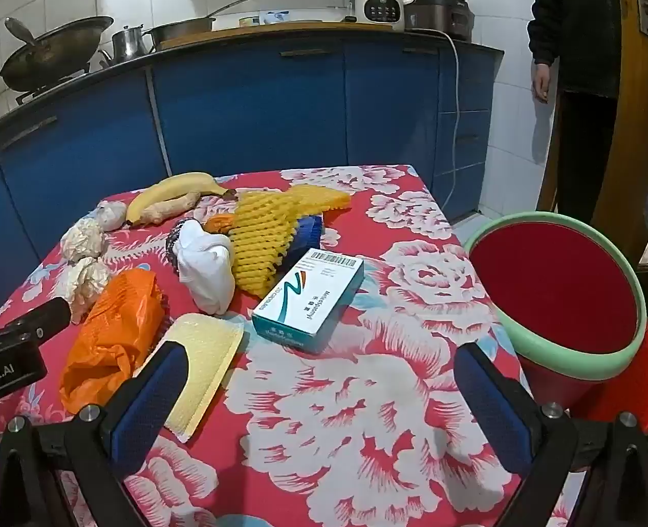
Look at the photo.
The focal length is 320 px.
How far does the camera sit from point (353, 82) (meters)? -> approx. 0.715 m
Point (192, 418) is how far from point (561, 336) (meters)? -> approx. 0.498 m
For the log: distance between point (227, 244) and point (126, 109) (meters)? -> approx. 0.498 m
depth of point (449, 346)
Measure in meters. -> approx. 0.198 m
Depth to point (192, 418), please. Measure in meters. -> approx. 0.157 m
